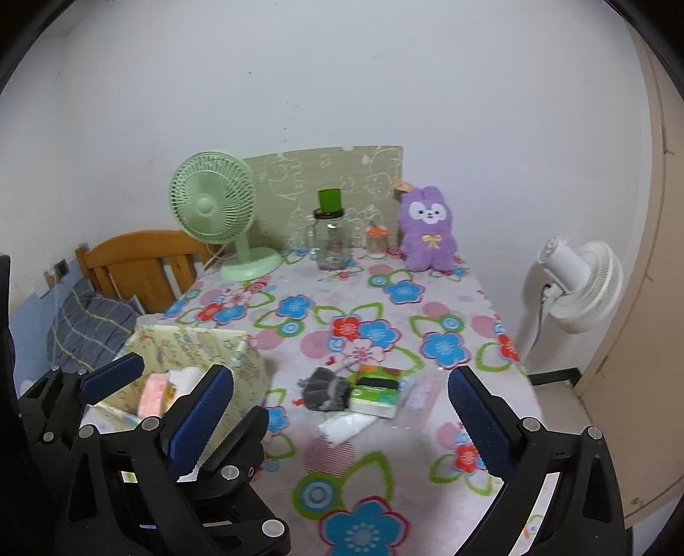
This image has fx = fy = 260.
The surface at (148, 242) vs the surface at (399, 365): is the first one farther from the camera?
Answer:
yep
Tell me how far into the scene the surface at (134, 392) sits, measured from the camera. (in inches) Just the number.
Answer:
10.7
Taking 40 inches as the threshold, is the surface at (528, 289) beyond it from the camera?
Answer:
nope
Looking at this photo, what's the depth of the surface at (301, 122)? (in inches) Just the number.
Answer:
22.5
